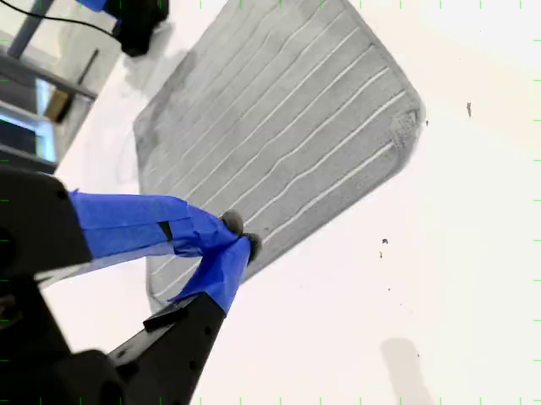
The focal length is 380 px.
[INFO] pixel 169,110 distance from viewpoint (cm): 46.6
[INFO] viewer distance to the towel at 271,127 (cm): 31.6
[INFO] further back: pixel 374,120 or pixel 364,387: pixel 374,120
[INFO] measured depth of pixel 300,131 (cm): 28.9
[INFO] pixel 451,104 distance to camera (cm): 21.0
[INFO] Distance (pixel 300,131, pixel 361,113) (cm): 5.3
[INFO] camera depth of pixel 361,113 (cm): 25.2
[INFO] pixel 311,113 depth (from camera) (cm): 28.6
